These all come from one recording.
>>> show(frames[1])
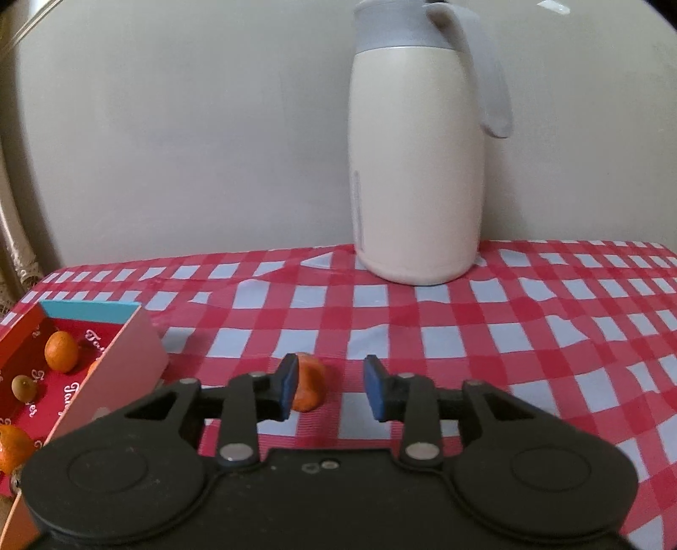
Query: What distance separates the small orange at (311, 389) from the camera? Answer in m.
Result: 0.172 metres
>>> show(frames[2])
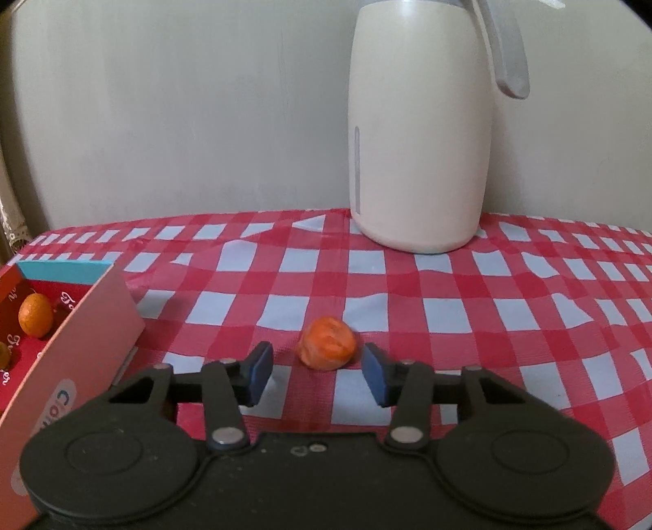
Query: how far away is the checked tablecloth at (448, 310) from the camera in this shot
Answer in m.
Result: 0.192 metres
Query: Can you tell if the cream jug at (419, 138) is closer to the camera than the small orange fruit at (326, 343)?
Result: no
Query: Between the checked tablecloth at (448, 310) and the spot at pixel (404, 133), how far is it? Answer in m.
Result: 0.128 metres
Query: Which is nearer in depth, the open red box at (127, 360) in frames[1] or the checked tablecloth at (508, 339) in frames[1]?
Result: the open red box
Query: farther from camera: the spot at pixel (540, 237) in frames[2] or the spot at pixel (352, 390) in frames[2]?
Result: the spot at pixel (540, 237) in frames[2]
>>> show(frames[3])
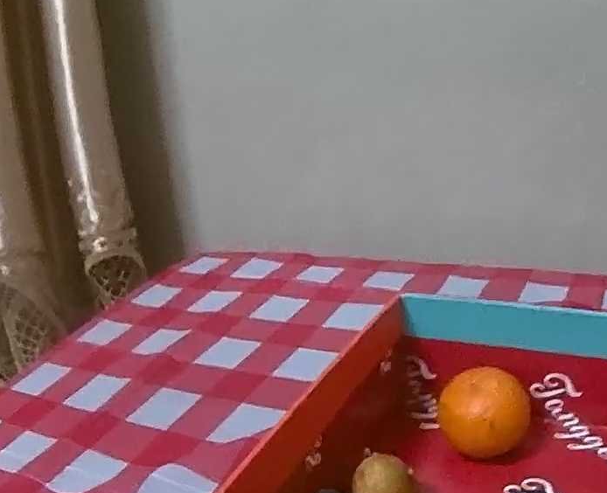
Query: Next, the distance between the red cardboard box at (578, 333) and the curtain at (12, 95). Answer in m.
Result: 0.514 metres
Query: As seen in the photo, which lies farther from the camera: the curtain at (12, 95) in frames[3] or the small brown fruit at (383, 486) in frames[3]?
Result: the curtain
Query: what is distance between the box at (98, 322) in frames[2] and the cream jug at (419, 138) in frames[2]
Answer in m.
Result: 0.242 metres
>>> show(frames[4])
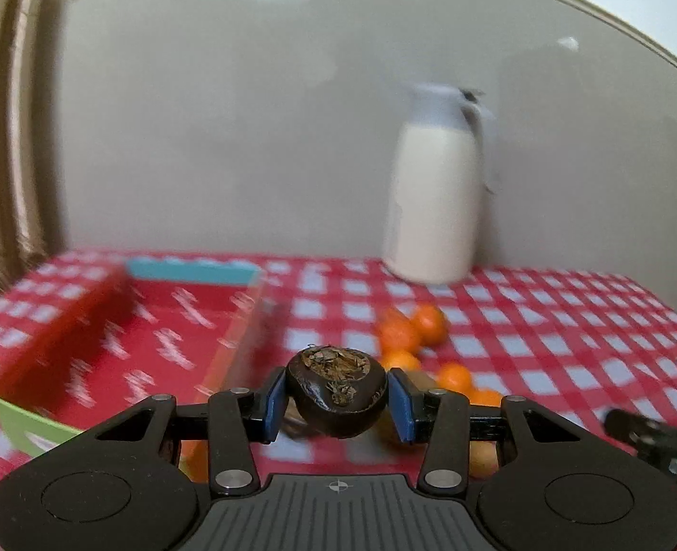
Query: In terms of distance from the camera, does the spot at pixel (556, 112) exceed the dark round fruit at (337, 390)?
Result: yes
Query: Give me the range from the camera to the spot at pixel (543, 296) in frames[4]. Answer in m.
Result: 0.456 metres
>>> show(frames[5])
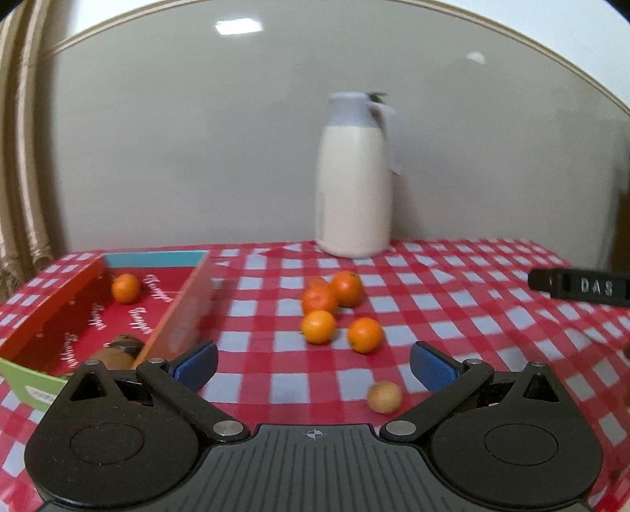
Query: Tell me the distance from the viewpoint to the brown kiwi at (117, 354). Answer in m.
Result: 0.178 metres
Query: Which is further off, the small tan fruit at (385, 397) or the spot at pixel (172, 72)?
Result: the spot at pixel (172, 72)
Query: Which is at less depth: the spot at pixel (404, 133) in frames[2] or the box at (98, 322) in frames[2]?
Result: the box at (98, 322) in frames[2]
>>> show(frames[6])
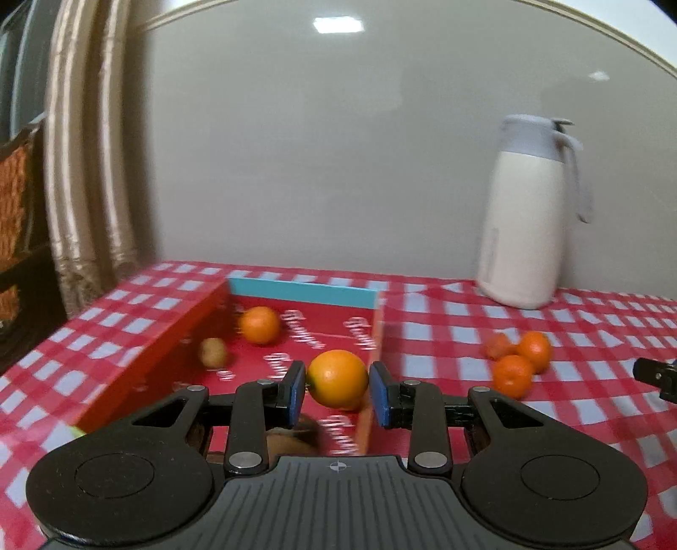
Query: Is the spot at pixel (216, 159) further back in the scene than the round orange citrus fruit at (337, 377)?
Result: yes
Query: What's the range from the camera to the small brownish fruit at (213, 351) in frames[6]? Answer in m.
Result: 0.261 metres
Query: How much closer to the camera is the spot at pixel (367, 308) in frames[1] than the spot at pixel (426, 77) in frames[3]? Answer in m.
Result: 0.228 metres
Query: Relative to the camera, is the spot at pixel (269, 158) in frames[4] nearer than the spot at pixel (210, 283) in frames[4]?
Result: no
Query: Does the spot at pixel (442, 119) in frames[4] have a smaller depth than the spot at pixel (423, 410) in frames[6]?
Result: no
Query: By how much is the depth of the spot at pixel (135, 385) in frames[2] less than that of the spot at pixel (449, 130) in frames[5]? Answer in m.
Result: 0.438 metres
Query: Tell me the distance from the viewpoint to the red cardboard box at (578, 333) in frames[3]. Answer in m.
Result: 0.257 metres
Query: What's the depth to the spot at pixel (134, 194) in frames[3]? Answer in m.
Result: 0.664 metres
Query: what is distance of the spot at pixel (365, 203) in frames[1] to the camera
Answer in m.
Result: 0.267 metres
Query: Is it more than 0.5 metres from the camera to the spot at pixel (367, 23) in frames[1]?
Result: no
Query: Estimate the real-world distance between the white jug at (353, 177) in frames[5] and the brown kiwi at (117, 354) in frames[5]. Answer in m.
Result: 0.370 metres
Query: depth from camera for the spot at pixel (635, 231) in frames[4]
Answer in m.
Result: 0.569 metres
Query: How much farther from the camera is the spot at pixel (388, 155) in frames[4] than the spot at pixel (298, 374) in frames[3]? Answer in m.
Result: 0.178 metres
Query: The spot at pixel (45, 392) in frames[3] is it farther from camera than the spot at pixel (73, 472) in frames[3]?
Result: yes
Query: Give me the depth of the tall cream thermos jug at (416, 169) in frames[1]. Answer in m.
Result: 0.226 metres
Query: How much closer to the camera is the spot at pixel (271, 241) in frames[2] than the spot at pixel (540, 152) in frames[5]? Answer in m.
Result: 0.256 metres
